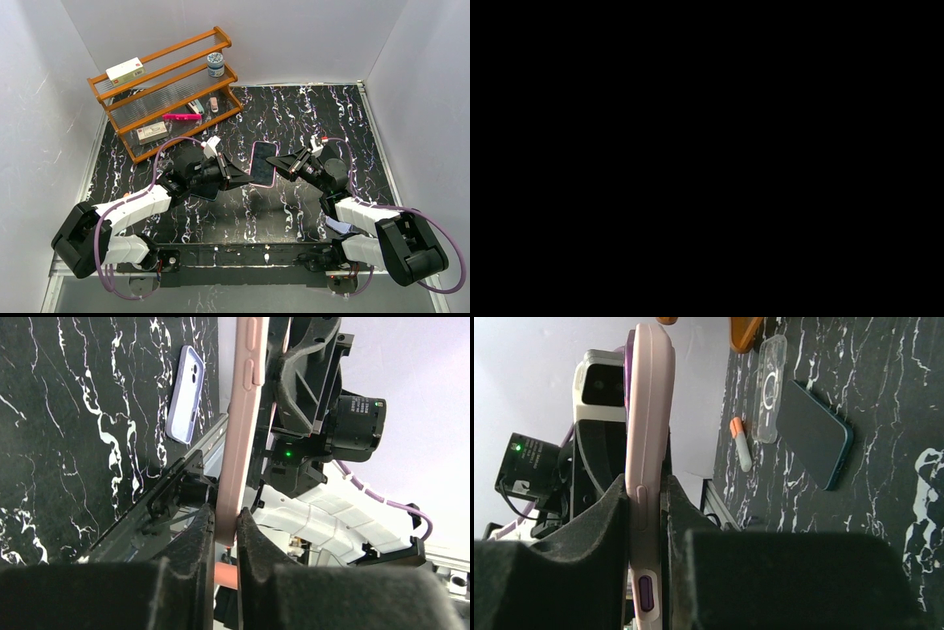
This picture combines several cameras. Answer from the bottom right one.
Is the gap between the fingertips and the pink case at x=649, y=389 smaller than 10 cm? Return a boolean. True
